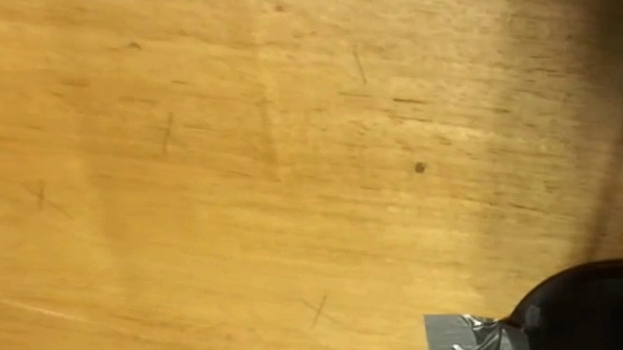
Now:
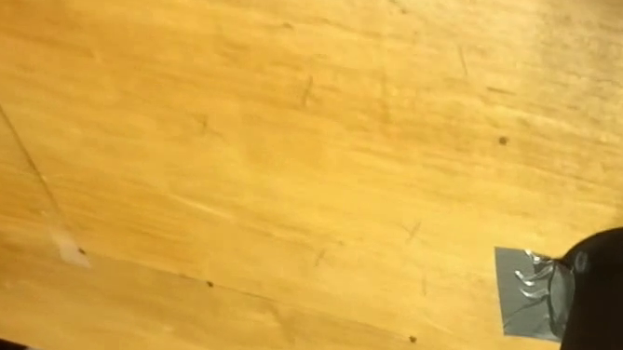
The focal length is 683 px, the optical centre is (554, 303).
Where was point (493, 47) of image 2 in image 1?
[394, 42]
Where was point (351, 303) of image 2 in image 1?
out of view
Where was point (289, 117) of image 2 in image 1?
[148, 172]
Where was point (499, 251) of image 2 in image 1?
[430, 321]
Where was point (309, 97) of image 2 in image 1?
[171, 140]
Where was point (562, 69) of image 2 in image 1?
[482, 60]
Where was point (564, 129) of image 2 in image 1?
[494, 142]
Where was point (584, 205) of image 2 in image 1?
[529, 242]
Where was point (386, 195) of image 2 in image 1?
[281, 263]
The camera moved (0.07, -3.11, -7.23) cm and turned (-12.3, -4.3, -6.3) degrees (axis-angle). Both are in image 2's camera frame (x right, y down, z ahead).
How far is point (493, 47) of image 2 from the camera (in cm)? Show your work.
Match in image 1: (394, 42)
Lens distortion: small
Corrected for the turn = (394, 42) rotated by (12.3, 4.3, 6.3) degrees = (473, -154)
Disparity in y = -154 − 47 = -201 px
Pixels from centre = -154 − 303 = -457 px
Depth = (focal length × move down − pixels from centre × move ahead) / disparity = (683 × (-3.11) − (-457) × (-7.23)) / (-201) = (-2124.13 − 3304.11) / (-201) = -5428.24 / (-201) = 27.0 cm
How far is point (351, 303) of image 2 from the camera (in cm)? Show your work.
Match in image 1: out of view, so can't triangulate
Depth ≈ 41.2 cm
